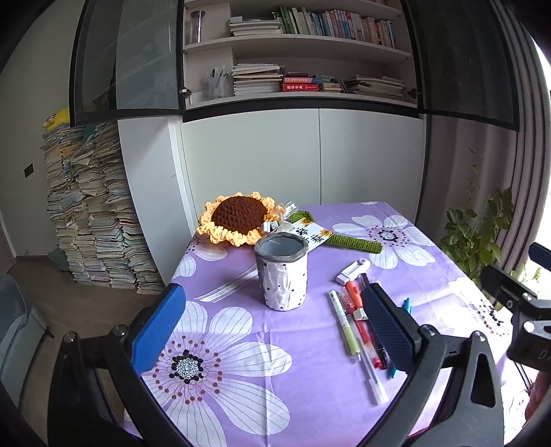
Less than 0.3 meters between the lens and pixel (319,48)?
no
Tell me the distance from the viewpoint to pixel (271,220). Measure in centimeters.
Its depth is about 45.9 centimeters.
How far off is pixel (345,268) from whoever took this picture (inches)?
About 14.6 inches from the camera.
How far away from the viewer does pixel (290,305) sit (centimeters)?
Roughly 29.2 centimeters from the viewpoint.
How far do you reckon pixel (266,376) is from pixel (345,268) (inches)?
Estimated: 9.4 inches.
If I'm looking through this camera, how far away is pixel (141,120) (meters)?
About 0.580 meters.
